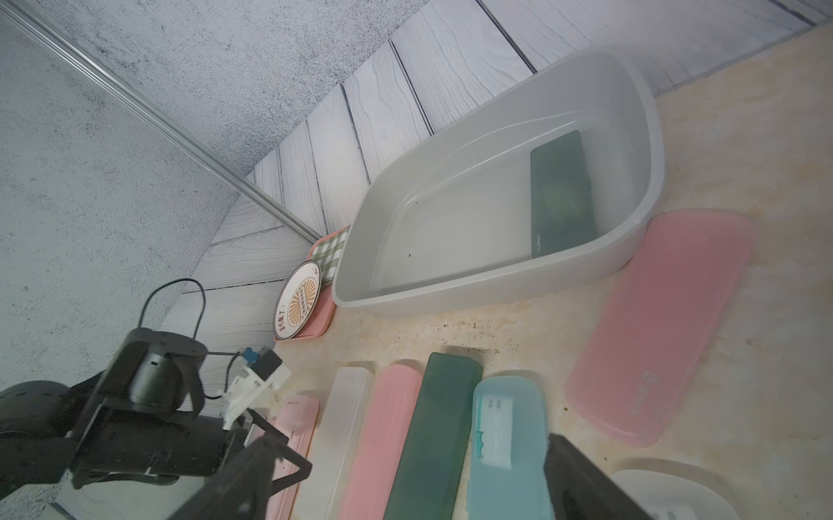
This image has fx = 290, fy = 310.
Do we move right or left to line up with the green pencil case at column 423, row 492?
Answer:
Right, judging by the image.
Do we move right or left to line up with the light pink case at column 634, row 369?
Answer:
Right, judging by the image.
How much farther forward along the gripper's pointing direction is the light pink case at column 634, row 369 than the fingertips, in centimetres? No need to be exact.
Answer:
13 centimetres forward.
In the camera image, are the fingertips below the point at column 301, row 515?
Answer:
No.
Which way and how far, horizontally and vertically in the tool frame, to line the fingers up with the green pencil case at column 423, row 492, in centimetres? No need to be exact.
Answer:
It's 1 centimetre right and 24 centimetres down in the gripper's frame.
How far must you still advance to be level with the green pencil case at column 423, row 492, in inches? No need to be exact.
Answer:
5 inches along the approach axis.
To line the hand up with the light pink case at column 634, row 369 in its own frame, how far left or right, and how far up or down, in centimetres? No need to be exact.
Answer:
Aligning the claw with the light pink case at column 634, row 369 in the tool frame takes 19 centimetres right and 10 centimetres down.
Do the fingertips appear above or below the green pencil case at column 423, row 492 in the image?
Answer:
The fingertips appear above the green pencil case at column 423, row 492 in the image.
